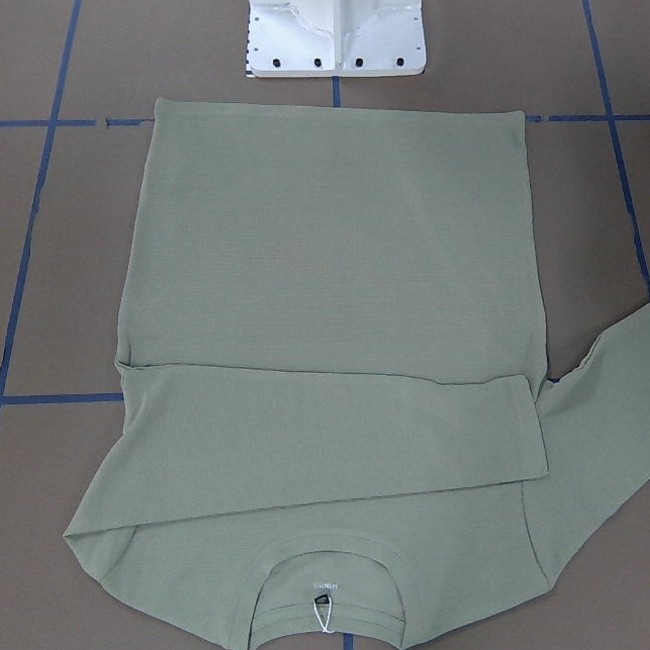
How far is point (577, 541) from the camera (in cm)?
76.8
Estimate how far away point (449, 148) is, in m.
0.982
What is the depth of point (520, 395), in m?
0.823
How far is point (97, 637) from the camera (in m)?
0.713
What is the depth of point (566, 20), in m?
1.109
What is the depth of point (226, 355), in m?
0.842
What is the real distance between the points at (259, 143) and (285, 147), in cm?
3.7
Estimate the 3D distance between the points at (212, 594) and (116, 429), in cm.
21.6
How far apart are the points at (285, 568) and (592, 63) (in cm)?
83.7
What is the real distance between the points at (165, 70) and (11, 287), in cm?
38.0
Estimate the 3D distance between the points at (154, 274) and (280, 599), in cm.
41.9
